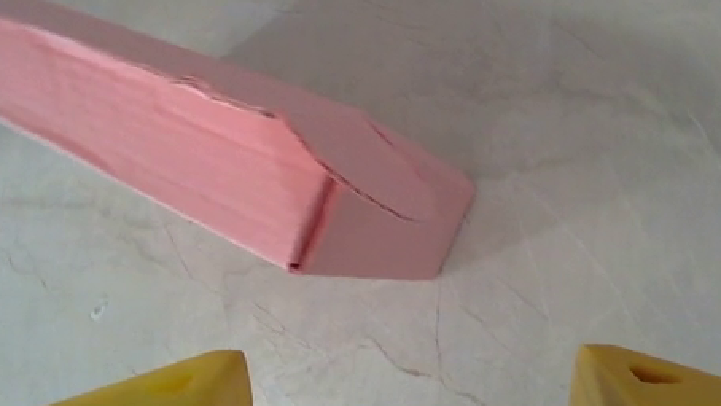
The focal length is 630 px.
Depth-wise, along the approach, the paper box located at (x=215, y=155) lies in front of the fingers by 8.0 centimetres.
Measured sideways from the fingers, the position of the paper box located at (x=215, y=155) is 5.0 centimetres to the left.
